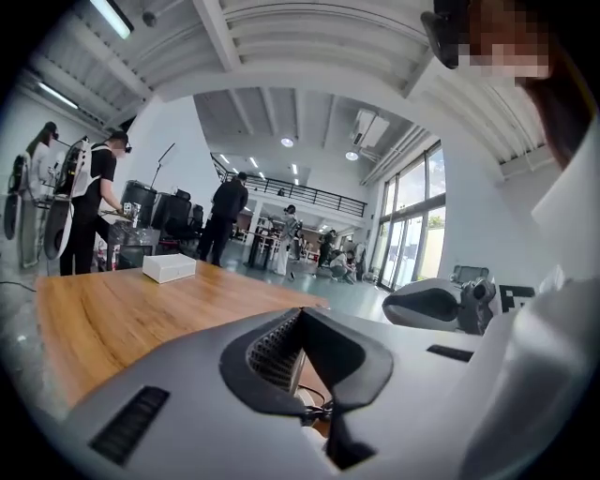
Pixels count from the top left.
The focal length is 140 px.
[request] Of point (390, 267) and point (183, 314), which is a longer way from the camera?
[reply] Point (390, 267)
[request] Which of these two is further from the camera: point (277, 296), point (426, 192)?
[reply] Point (426, 192)
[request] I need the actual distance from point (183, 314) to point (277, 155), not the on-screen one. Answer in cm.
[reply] 806 centimeters
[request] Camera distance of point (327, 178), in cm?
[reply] 679 centimeters
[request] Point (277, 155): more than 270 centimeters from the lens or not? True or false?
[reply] True
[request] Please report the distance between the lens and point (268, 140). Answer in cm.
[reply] 666 centimeters
